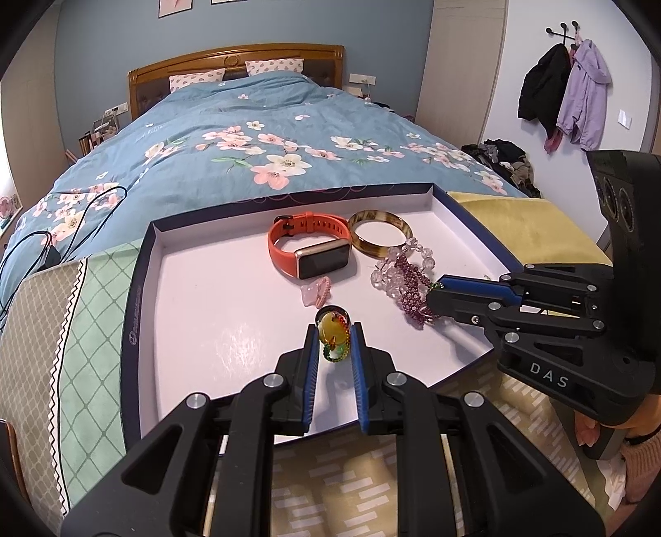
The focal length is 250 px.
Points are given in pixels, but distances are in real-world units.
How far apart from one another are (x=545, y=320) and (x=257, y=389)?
12.8 cm

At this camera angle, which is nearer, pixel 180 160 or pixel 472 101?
pixel 180 160

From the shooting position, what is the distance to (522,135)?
120.3 centimetres

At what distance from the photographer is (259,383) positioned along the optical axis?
2.99 inches

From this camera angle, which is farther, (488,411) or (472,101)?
(472,101)

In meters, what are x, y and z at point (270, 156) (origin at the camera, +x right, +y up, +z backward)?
(-0.132, 0.231, -0.490)

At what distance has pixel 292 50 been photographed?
4.762 feet

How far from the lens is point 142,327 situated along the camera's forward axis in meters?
0.13

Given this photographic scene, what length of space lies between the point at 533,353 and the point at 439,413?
0.170 ft

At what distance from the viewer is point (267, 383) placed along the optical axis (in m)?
0.08

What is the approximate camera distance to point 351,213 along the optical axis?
249 mm

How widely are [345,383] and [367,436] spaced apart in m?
0.04

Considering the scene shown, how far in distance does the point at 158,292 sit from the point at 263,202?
119 millimetres

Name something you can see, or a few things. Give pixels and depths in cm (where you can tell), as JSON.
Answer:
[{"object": "yellow pendant", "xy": [331, 331], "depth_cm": 12.6}, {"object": "white tray", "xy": [206, 309], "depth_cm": 16.1}, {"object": "blue floral duvet", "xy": [247, 136]}]

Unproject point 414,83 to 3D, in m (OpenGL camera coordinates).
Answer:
(0.810, 1.834, -1.971)

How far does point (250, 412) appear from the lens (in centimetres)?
6.2

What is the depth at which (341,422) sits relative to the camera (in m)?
0.12
